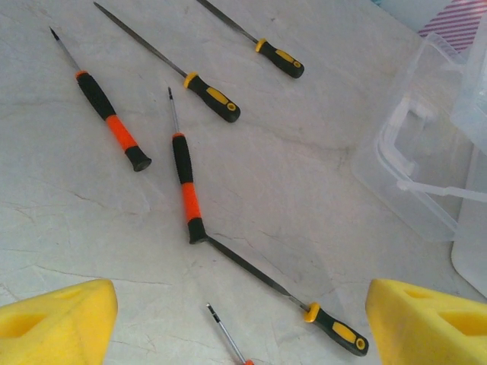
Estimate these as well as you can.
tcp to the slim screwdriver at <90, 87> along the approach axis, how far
180 millimeters
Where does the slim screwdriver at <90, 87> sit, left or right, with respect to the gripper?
left
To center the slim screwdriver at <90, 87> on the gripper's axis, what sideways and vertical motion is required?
left: 120 millimeters, up: 37 millimeters
